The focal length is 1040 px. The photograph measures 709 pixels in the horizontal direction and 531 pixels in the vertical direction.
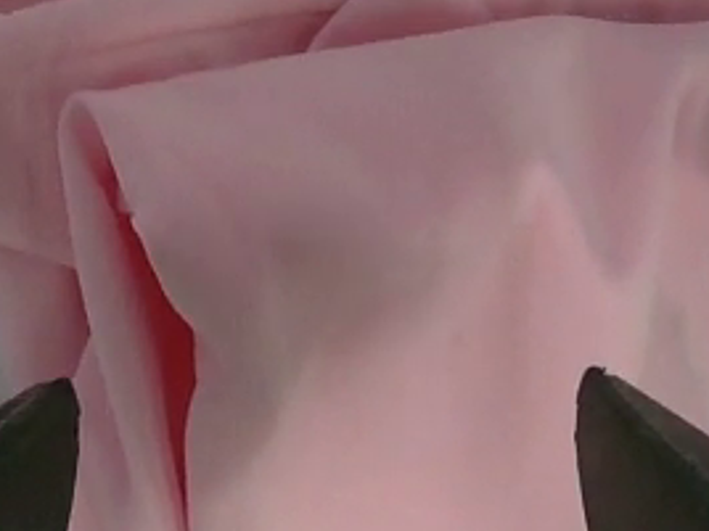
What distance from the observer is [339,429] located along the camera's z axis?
0.18 m

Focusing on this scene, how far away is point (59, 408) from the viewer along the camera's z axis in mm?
138

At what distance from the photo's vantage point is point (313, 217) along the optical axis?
0.547 feet

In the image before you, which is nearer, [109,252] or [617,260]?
[109,252]

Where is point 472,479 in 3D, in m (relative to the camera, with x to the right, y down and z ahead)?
(0.022, 0.041, 0.199)

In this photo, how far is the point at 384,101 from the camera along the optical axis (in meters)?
0.18

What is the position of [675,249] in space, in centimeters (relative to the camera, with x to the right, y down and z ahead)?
(6.5, -0.3, 21.2)

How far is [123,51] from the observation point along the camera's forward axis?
17.5 centimetres

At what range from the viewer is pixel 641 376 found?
0.22 metres

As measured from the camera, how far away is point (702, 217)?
0.21 meters

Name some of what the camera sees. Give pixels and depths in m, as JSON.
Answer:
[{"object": "pink t-shirt", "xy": [480, 431], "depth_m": 0.195}]

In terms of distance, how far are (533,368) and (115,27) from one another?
9.7 cm

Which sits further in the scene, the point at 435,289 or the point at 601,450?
the point at 435,289

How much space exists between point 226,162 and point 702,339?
12.5 centimetres

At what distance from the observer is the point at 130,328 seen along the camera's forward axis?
0.16 m

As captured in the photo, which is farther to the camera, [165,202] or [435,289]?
[435,289]

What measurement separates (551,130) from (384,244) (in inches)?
1.58

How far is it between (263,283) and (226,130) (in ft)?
0.08
